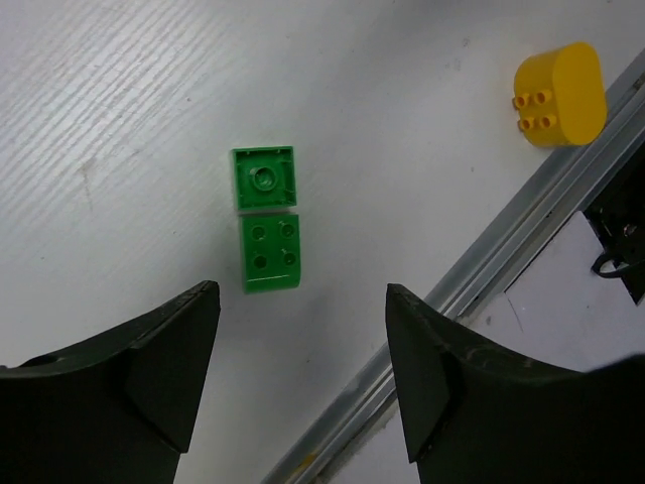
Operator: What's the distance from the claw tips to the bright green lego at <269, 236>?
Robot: approx. 0.074 metres
